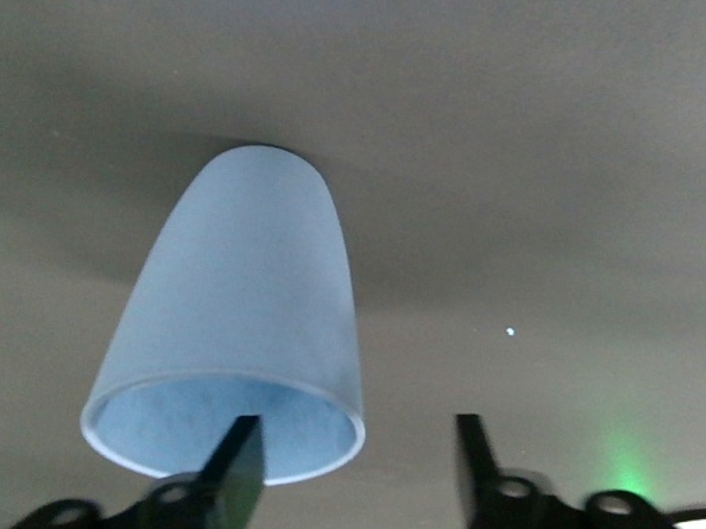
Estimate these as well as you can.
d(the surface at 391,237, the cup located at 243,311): 11.3 cm
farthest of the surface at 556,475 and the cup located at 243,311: The surface at 556,475
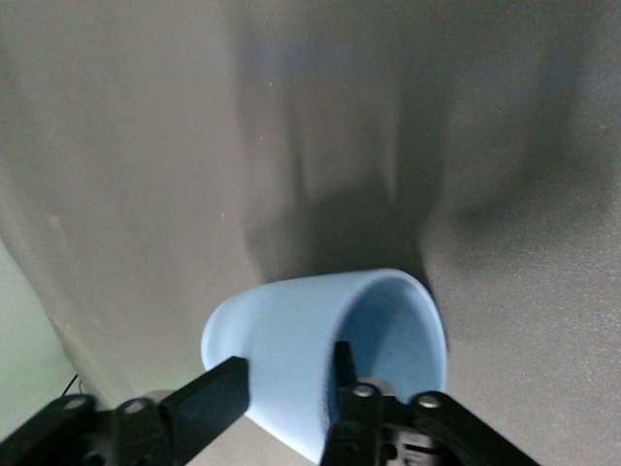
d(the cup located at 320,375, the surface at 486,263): 7.6 cm
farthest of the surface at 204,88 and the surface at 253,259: The surface at 253,259
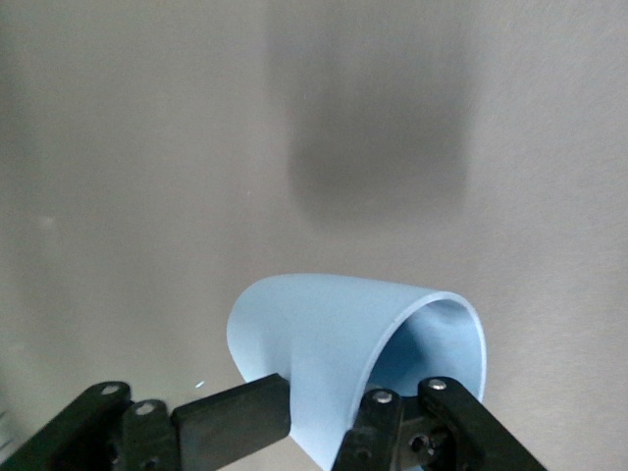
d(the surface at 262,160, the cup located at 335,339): 20.6 cm
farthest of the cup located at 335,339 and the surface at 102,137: The surface at 102,137
